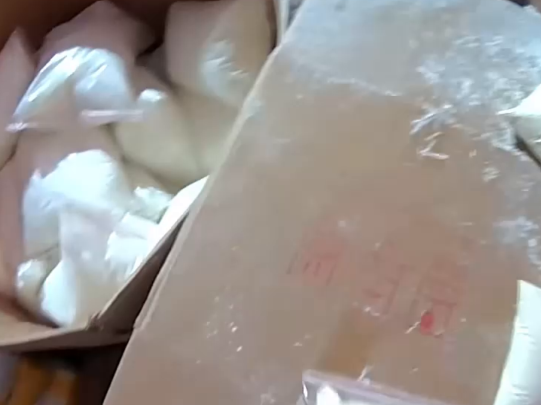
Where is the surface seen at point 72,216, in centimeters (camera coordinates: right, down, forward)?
(-34.8, 2.5, 75.4)

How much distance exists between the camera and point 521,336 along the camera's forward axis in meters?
0.443

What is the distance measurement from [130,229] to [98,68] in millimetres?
318

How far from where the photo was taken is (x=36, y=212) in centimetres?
85.2

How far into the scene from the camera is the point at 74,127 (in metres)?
0.841

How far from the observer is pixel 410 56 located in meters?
0.583

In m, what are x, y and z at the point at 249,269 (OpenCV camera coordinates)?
(-0.024, 0.077, 0.525)

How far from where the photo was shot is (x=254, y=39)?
79.7 centimetres

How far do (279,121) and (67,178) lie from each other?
0.500 meters

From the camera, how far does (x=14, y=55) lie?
804mm

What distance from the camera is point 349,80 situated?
575 mm

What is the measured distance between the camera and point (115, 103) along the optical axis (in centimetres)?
81.7

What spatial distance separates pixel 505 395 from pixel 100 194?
2.521 ft

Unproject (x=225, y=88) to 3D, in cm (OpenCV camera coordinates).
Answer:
(-9.1, -23.2, 90.9)

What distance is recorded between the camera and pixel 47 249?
2.868 ft
